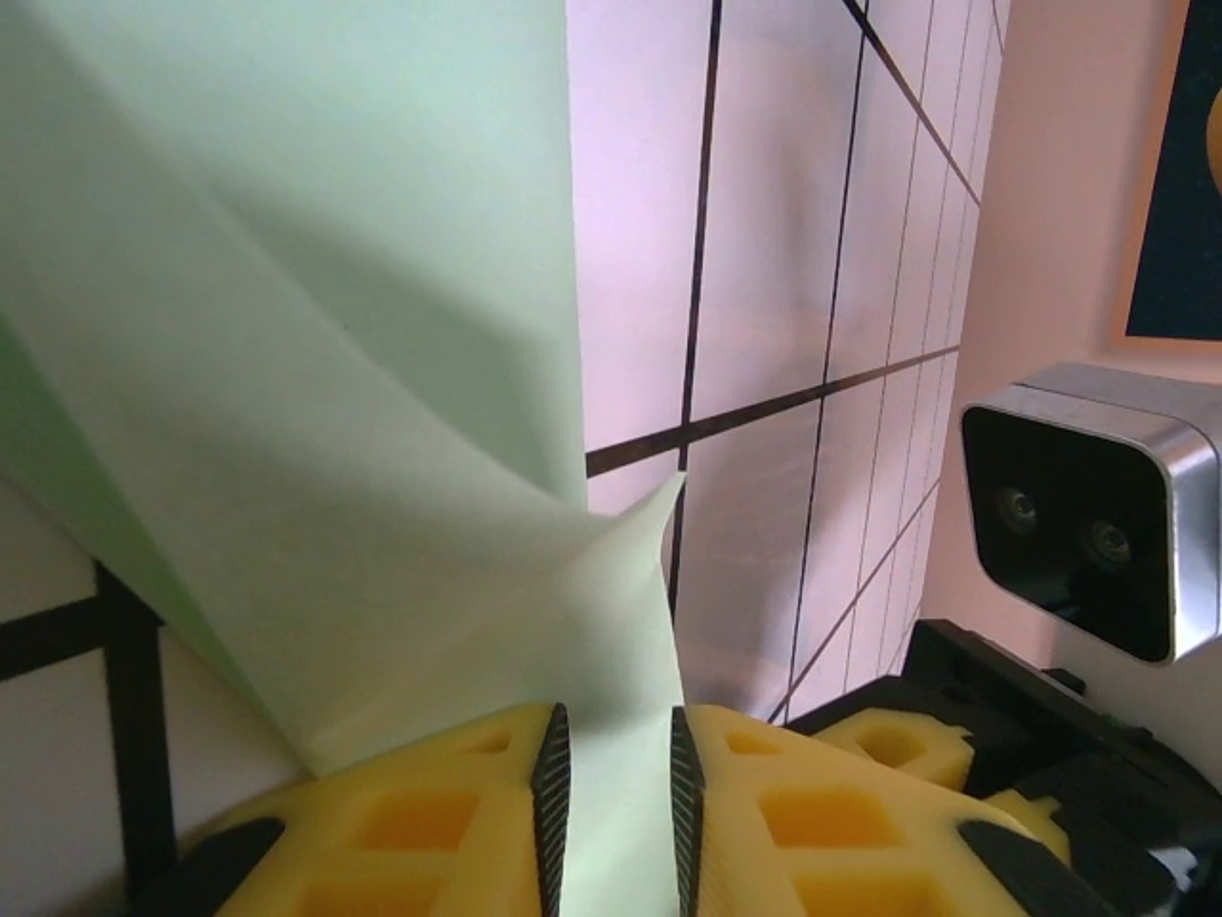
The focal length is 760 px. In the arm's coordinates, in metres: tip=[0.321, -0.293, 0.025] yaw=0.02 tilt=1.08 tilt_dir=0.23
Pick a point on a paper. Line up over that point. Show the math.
Paper: pixel (344, 383)
Going straight down, the gripper lands at: (528, 707)
Offset right in the picture: about -0.024 m
Offset up in the picture: about 0.047 m
Picture right, in the arm's axes = (cos(yaw), sin(yaw)) = (cos(0.02), sin(0.02)) = (1.000, 0.020)
Picture up, in the arm's axes = (-sin(yaw), cos(yaw)) = (-0.020, 1.000)
Move = offset right * picture right + offset up * picture up = -0.024 * (1.000, 0.020) + 0.047 * (-0.020, 1.000) = (-0.025, 0.047) m
New position = tip + move = (0.321, -0.293) + (-0.025, 0.047) = (0.296, -0.246) m
Distance to move = sqrt((-0.025)^2 + 0.047^2) = 0.053 m
Already lined up (within 0.02 m)? 0.053 >= 0.02, so no
